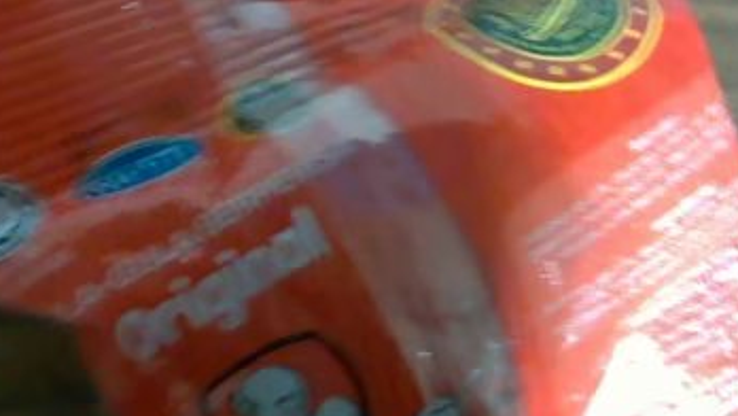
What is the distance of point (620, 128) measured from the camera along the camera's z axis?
102 mm

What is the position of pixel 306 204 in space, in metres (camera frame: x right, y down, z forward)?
(-0.008, 0.000, 0.082)

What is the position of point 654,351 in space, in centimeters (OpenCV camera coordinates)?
(4.1, 2.1, 10.4)

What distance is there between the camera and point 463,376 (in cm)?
8.8

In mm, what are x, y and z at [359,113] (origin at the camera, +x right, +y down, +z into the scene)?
(-2, -12, 87)

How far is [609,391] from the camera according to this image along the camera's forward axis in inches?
3.93

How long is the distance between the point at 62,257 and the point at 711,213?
0.092m

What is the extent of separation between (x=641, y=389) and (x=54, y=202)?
84 millimetres

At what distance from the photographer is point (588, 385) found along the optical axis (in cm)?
9.8

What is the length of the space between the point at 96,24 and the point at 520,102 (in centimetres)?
5.5

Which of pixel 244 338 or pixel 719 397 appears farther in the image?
pixel 719 397

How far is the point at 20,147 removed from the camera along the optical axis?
0.076 meters

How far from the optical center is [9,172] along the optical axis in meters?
0.076

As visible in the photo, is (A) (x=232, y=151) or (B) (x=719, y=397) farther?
(B) (x=719, y=397)

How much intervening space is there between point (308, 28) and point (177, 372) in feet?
0.150

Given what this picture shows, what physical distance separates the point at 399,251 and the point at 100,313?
1.45 inches

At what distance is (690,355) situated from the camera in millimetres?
107

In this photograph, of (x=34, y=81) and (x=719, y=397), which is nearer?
(x=34, y=81)

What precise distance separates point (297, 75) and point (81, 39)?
0.085 feet

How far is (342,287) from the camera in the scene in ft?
0.273

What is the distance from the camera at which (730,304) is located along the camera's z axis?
110 mm
